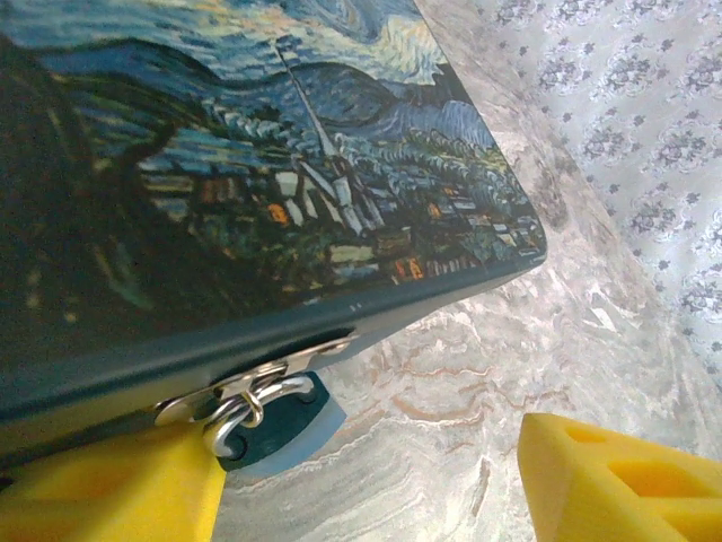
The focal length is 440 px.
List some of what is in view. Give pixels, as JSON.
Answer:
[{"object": "padlock", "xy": [264, 418]}, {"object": "metal hasp", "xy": [254, 378]}, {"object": "box", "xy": [283, 169]}]

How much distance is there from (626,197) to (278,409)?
61.6 cm

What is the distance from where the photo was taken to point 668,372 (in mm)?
396

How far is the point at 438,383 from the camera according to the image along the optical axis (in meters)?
0.178

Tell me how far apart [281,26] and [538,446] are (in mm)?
90

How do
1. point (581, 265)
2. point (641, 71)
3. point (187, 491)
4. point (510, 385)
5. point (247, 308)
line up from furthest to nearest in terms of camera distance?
point (641, 71) → point (581, 265) → point (510, 385) → point (187, 491) → point (247, 308)

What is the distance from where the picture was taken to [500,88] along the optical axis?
1.561ft

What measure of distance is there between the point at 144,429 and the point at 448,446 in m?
0.118

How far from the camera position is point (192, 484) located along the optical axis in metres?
0.077

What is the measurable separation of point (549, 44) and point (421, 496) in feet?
2.110

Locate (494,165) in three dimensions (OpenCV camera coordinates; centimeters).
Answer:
(3.2, -2.7, 11.2)

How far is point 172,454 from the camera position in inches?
2.81

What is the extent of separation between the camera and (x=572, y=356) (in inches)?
10.83

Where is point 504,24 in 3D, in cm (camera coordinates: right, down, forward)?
(20.0, -35.8, 63.5)

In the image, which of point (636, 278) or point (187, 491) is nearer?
point (187, 491)

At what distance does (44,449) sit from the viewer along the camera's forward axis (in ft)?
0.190

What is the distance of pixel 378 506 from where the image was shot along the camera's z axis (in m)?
0.133

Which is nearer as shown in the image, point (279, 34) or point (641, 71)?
point (279, 34)
